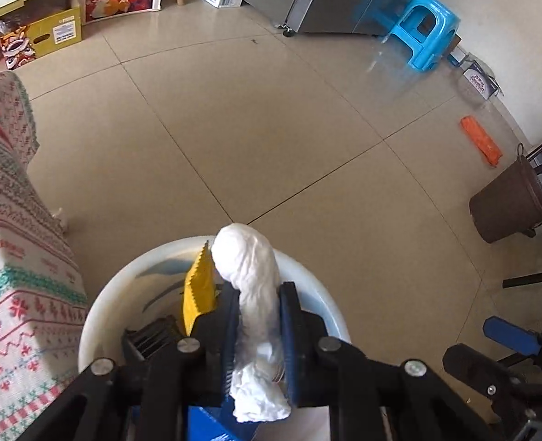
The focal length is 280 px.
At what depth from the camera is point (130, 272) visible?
0.159 metres

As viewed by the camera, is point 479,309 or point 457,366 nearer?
point 457,366

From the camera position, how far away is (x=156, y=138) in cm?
55.9

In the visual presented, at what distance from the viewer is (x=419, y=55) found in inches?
49.73

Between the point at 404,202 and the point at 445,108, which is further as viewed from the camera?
the point at 445,108

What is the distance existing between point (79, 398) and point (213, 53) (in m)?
0.910

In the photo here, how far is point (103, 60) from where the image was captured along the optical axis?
60.7 centimetres

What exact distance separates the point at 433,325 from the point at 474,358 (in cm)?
62.2

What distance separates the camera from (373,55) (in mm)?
1156

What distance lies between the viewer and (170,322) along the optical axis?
0.183 m

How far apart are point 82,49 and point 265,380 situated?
0.962 meters

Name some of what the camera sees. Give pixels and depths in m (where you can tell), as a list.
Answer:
- blue carton (213, 437): 0.112 m
- blue stool (424, 27): 1.318 m
- brown bucket (507, 202)
- yellow wrapper (199, 290): 0.156 m
- white bin (102, 327): 0.145 m
- crumpled white tissue (249, 281): 0.112 m

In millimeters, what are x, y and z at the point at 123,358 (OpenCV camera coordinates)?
(-101, 95, 159)

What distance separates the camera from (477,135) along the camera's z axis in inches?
47.44

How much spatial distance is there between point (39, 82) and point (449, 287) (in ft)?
4.234

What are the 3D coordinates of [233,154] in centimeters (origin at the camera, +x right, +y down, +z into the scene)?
(-8.2, -14.5, 60.9)

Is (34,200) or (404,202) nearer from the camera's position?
(34,200)

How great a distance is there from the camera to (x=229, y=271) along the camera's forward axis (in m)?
0.115
